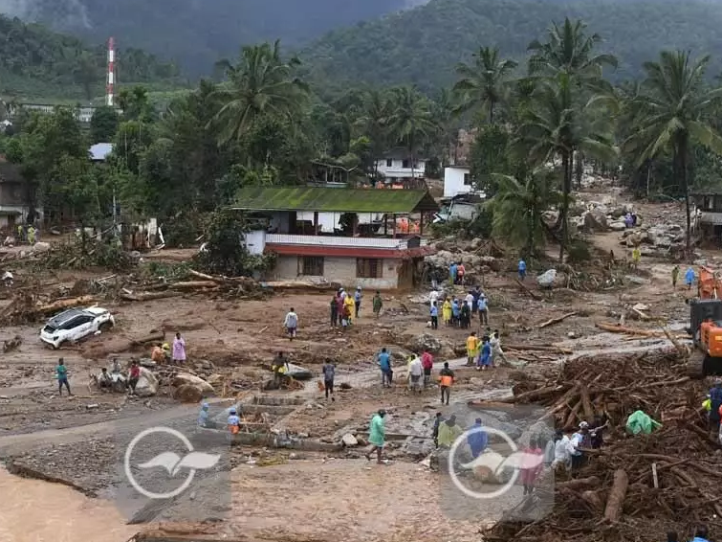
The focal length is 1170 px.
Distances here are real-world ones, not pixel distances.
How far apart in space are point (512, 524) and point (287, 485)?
205 inches

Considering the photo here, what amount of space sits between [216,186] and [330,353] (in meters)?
28.4

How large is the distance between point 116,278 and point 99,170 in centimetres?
1975

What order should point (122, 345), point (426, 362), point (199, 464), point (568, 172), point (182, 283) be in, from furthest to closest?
point (568, 172) → point (182, 283) → point (122, 345) → point (426, 362) → point (199, 464)

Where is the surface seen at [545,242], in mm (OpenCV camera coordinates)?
(8406, -1238, 53924)

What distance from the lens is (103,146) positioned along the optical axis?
78479 mm

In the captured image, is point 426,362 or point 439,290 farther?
point 439,290

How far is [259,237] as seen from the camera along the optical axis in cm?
4703

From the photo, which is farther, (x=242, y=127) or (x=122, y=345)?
(x=242, y=127)

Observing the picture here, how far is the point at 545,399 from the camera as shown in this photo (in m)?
25.4

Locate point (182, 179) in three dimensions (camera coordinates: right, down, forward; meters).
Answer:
(-9.45, -4.76, 62.03)

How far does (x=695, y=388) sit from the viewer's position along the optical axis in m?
24.9

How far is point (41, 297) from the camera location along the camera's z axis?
137ft

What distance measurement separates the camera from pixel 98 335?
35528 millimetres

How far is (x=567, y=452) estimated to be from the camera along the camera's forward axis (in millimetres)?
19689

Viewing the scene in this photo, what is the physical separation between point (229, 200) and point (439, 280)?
12.3 meters

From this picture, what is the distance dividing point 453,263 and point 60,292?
1699 cm

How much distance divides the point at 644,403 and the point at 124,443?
10.5 metres

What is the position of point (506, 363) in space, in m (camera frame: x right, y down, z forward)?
(3.98, 2.55, 32.15)

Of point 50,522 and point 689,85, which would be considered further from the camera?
point 689,85

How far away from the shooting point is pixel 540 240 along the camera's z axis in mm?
50932

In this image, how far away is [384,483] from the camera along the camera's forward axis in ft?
68.2

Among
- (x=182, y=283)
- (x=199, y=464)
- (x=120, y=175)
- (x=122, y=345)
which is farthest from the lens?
(x=120, y=175)
